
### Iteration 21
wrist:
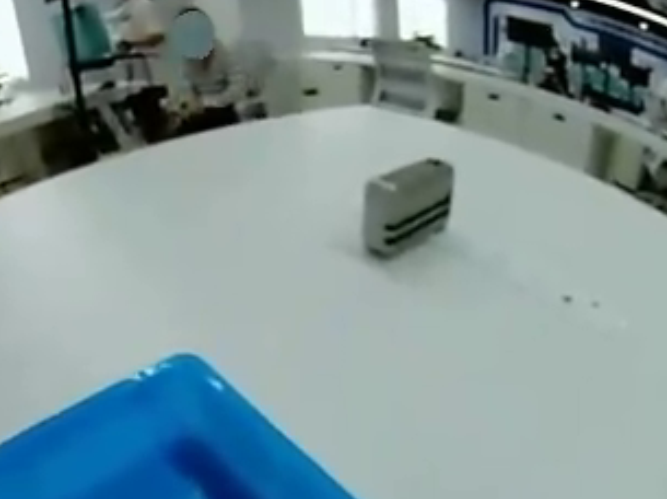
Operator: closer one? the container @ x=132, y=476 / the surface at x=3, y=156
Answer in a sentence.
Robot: Of the container @ x=132, y=476 and the surface at x=3, y=156, the camera is closer to the container @ x=132, y=476.

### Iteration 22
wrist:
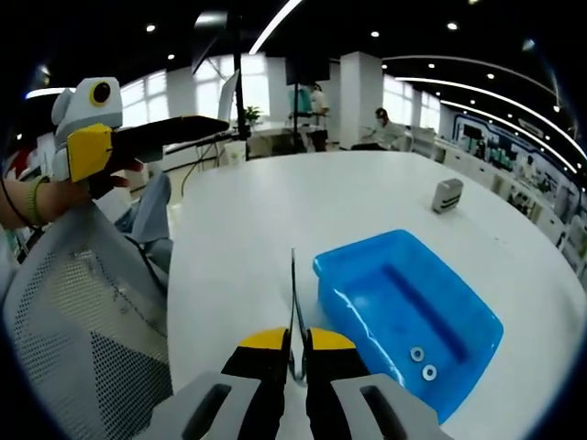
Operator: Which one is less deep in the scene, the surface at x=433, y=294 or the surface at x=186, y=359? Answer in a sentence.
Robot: In the comparison between the surface at x=433, y=294 and the surface at x=186, y=359, the closer to the camera is the surface at x=186, y=359.
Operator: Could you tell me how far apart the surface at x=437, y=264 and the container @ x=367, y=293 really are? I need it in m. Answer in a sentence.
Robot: As the crow flies, the surface at x=437, y=264 to the container @ x=367, y=293 is 0.08 m.
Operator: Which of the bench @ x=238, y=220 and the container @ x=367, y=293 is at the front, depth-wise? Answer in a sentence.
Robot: For the bench @ x=238, y=220 versus the container @ x=367, y=293, closer to the camera is the container.
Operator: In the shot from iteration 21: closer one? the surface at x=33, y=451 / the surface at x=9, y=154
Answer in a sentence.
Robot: Between the surface at x=33, y=451 and the surface at x=9, y=154, the one that comes first in depth is the surface at x=33, y=451.
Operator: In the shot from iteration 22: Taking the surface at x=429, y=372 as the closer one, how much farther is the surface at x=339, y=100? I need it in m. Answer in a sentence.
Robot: Compared with the surface at x=429, y=372, the surface at x=339, y=100 is farther from the lens by 3.61 m.
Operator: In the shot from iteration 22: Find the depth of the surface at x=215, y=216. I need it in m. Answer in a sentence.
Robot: The photo places the surface at x=215, y=216 at a depth of 0.33 m.
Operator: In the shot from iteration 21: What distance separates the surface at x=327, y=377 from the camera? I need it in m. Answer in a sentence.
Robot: Seen from the camera, the surface at x=327, y=377 lies at a depth of 0.26 m.
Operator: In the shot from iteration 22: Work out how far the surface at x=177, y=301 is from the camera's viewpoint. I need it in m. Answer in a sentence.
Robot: From the look of it, the surface at x=177, y=301 is 0.18 m from the camera.
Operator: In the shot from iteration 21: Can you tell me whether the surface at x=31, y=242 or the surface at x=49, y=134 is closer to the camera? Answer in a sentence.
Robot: Checking the surface at x=31, y=242 against the surface at x=49, y=134, the one with less depth is the surface at x=31, y=242.
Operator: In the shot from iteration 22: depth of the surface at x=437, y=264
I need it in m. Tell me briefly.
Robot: The surface at x=437, y=264 sits 0.15 m from the camera.
